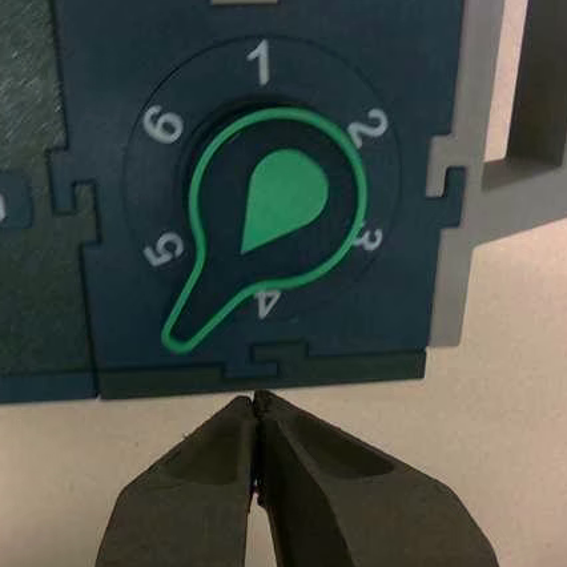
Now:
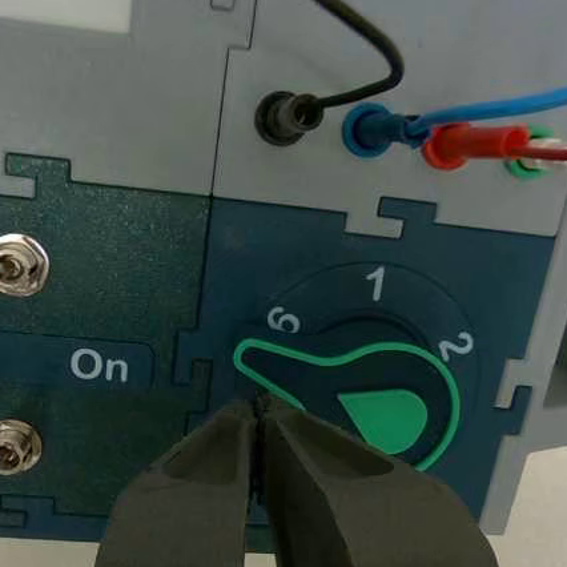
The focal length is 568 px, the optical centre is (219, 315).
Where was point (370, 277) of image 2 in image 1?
[252, 56]
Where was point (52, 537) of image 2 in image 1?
out of view
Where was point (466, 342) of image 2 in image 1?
[379, 121]
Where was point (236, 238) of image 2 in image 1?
[88, 30]
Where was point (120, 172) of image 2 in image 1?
out of view
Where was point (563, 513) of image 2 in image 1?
[558, 349]
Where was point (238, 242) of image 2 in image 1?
[92, 34]
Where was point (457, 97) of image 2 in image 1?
out of view
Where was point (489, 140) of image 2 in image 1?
out of view
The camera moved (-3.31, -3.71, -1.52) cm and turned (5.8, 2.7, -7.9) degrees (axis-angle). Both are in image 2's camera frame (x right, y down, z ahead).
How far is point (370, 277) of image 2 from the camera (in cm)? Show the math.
In image 1: (252, 56)
Lens distortion: small
Corrected for the turn = (252, 56) rotated by (-5.8, -2.7, 7.9) degrees = (254, 128)
Parallax in y = 128 - 277 = -149 px
Pixels from centre = 128 - 315 = -187 px
Depth = (focal length × move down - pixels from centre × move ahead) / parallax = (568 × (-3.71) - (-187) × (-1.52)) / (-149) = (-2107.28 - 284.24) / (-149) = -2391.52 / (-149) = 16.1 cm
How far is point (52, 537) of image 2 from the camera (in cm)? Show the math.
In image 1: out of view, so can't triangulate
Estimated depth ≈ 17.3 cm
